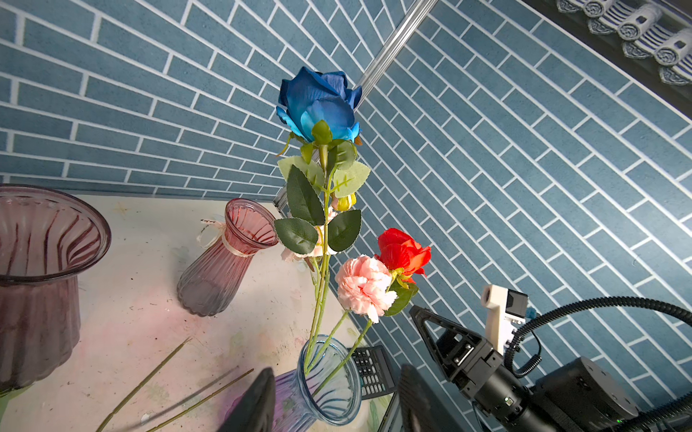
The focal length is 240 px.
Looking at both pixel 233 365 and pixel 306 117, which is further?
pixel 233 365

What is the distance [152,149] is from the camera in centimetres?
50.2

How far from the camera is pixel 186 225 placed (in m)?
0.58

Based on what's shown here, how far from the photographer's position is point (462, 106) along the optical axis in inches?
25.36

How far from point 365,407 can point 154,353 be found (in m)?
0.48

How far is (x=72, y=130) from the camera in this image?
15.66 inches

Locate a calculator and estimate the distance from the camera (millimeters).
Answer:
[371,368], 671 millimeters

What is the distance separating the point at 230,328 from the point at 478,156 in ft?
2.33

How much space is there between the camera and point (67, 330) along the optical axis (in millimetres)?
273

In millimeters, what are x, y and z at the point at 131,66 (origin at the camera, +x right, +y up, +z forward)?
(-324, 252, 383)

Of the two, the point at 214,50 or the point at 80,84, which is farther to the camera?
the point at 214,50

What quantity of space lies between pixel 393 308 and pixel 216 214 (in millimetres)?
561

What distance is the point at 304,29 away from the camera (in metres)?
0.52

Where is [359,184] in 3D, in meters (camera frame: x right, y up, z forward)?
(0.019, 0.041, 0.206)

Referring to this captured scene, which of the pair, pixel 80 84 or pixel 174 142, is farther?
pixel 174 142

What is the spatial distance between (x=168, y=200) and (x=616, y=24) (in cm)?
102.8

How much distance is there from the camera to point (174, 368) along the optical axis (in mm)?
393

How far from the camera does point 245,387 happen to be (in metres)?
0.45
